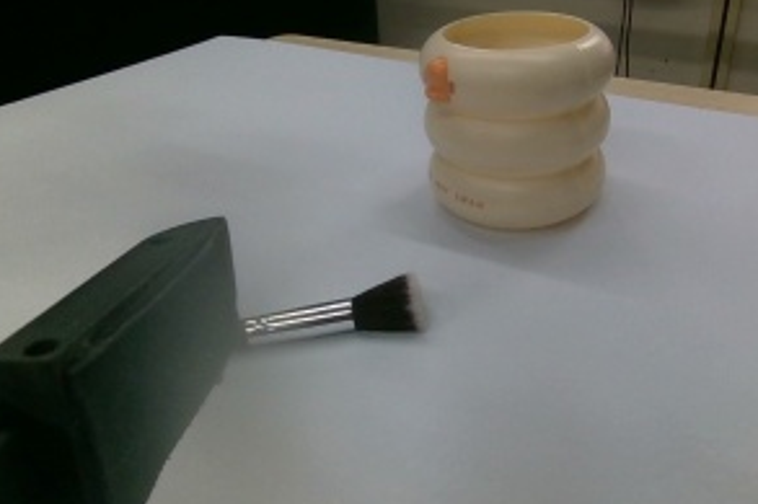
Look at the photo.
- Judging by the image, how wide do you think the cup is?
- ~96 mm
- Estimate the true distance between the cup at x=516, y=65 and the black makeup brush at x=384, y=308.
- ~124 mm
